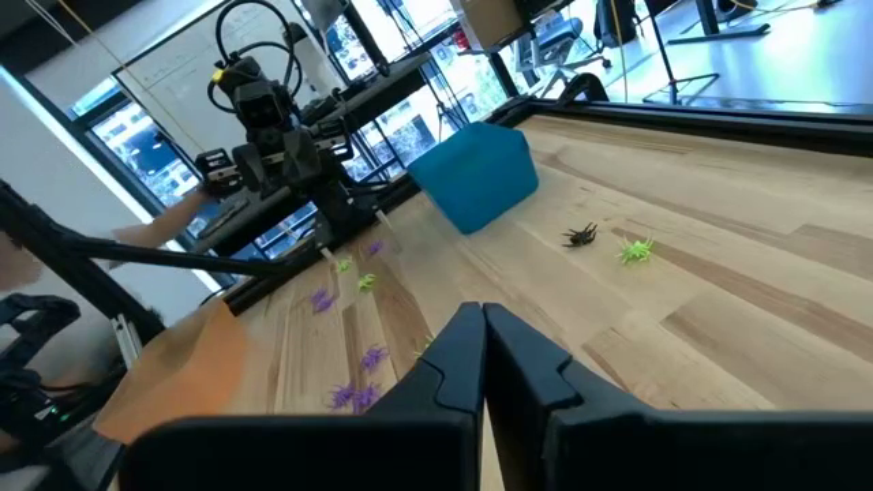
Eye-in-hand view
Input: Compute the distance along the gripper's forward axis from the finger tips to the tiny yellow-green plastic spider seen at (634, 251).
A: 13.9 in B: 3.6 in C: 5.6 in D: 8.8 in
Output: D
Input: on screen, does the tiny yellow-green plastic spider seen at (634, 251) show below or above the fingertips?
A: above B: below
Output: A
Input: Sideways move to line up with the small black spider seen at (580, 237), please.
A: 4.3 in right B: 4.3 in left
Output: A
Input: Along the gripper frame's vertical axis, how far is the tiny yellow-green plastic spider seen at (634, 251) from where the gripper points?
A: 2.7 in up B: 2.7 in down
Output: B
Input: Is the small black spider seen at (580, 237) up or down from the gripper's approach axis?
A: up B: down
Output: B
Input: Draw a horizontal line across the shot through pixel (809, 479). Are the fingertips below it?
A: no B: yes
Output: A
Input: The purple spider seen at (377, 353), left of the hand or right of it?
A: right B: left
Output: B
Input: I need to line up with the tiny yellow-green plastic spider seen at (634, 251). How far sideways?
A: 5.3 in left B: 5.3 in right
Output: B
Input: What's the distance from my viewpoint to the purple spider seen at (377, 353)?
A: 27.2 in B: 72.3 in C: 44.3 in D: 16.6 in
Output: D
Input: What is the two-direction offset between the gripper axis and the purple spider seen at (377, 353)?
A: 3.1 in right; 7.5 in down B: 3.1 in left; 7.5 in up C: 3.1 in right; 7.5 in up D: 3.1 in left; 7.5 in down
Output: D
